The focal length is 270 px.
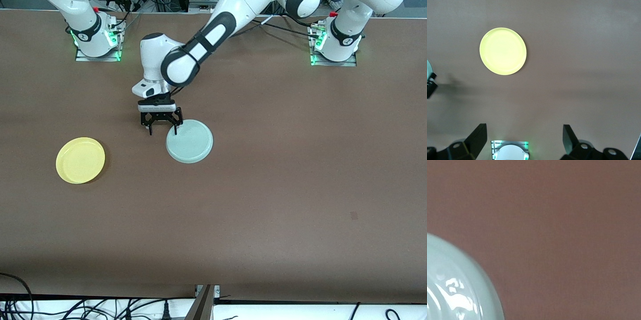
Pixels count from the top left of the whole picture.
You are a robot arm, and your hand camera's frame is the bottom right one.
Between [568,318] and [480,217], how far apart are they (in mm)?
111

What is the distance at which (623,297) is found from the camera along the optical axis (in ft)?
0.684

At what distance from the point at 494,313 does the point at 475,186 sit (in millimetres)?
123

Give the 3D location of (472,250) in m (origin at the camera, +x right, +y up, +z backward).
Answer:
(-0.050, -0.008, -0.219)

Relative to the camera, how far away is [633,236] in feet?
0.775

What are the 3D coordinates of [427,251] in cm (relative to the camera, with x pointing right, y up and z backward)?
(-8.0, -0.9, -20.0)

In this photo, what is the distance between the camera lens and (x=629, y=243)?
9.14 inches

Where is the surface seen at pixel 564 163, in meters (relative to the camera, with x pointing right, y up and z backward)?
(0.030, 0.076, -0.272)

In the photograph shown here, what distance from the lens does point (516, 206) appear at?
24.3 centimetres

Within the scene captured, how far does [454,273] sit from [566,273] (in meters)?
0.085

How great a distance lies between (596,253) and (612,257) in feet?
0.042

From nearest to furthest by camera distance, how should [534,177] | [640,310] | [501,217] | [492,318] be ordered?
[492,318] < [640,310] < [501,217] < [534,177]

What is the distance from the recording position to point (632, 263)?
224 millimetres

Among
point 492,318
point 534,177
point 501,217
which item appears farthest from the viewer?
point 534,177

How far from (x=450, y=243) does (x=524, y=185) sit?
9.1 cm

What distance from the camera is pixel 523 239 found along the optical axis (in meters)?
0.227

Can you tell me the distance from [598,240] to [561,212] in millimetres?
41

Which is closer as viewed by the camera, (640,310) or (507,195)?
(640,310)

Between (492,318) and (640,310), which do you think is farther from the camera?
(640,310)

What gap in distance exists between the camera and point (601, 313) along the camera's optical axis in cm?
20.2

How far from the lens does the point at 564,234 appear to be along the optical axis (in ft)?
0.762

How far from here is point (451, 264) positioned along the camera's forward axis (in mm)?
197

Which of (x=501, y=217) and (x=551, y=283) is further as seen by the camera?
(x=501, y=217)
